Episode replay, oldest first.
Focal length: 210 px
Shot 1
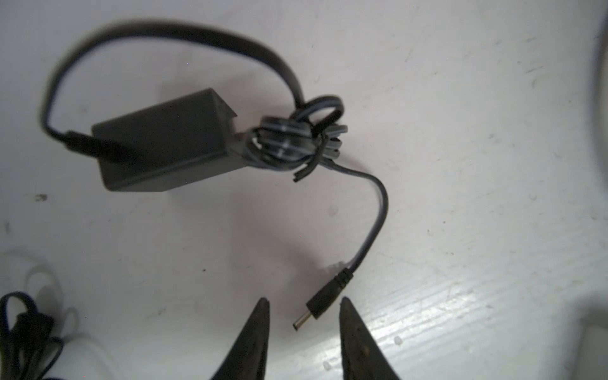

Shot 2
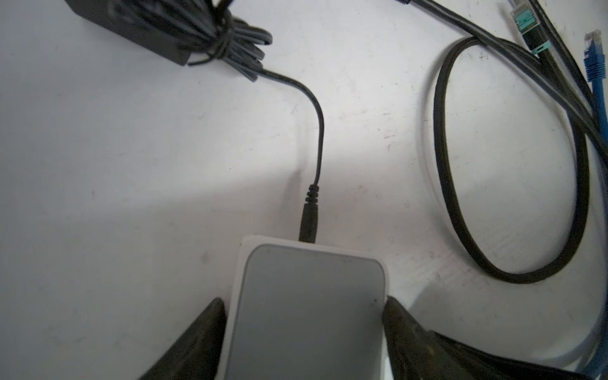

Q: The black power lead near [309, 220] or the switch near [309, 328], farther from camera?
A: The black power lead.
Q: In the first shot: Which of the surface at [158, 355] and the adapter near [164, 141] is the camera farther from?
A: The surface at [158, 355].
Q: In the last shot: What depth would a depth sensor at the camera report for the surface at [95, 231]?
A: 86 millimeters.
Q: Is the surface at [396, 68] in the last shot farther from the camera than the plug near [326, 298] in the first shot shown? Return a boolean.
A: True
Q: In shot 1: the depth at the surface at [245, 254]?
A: 112 millimeters.
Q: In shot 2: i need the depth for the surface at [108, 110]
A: 92 millimeters.
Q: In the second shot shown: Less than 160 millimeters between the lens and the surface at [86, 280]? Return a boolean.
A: True
